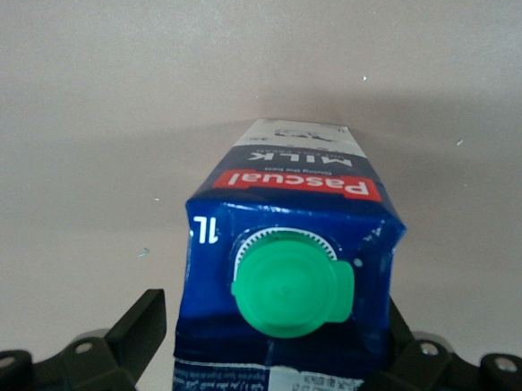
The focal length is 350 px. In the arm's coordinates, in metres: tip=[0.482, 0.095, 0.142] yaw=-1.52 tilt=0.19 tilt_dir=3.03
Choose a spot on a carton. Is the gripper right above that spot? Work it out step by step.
Carton: pixel (295, 203)
Where the gripper would land: (282, 205)
Gap right in the picture ~ 0.014 m
Gap up in the picture ~ 0.067 m
Picture right, in the arm's axes = (cos(yaw), sin(yaw)) = (cos(-1.52), sin(-1.52)) = (0.051, -0.999)
Picture up, in the arm's axes = (-sin(yaw), cos(yaw)) = (0.999, 0.051)
Move = gap right * picture right + gap up * picture up = 0.014 * (0.051, -0.999) + 0.067 * (0.999, 0.051) = (0.068, -0.011) m
Target = tip + move = (0.482, 0.095) + (0.068, -0.011) = (0.550, 0.084) m
Distance to move = sqrt(0.068**2 + (-0.011)**2) = 0.069 m
Lined up (within 0.02 m)? 0.069 >= 0.02, so no
